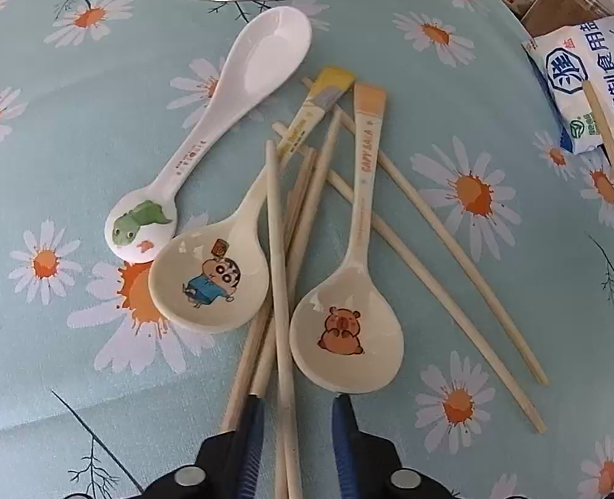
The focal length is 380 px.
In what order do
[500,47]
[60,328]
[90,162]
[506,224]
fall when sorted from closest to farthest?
[60,328]
[90,162]
[506,224]
[500,47]

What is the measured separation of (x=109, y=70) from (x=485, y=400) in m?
0.25

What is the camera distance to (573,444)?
143mm

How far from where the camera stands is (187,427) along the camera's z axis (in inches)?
4.79

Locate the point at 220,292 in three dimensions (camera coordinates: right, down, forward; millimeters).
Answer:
(-32, 16, 138)

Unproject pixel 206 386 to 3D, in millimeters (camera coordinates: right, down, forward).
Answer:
(-37, 50, 128)

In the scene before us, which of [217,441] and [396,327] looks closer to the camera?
[217,441]

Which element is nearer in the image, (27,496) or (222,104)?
(27,496)

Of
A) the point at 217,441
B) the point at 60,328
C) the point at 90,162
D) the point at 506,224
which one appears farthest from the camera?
the point at 506,224

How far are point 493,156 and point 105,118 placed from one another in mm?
205

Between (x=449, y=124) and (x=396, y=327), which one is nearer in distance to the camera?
(x=396, y=327)

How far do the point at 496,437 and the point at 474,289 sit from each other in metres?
0.07

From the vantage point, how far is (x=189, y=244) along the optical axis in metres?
0.14

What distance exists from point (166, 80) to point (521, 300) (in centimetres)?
21.0

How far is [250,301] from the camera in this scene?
135 millimetres

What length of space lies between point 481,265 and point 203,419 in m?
0.14

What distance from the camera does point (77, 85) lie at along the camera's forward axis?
0.17 metres

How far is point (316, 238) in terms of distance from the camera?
6.12 inches

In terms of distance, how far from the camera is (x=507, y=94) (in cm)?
21.6

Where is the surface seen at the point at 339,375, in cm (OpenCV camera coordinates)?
(1.1, 4.3, 12.4)

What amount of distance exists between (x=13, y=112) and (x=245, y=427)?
0.688 feet

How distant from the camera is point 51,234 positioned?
138mm

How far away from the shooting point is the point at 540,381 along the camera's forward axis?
14.9 centimetres
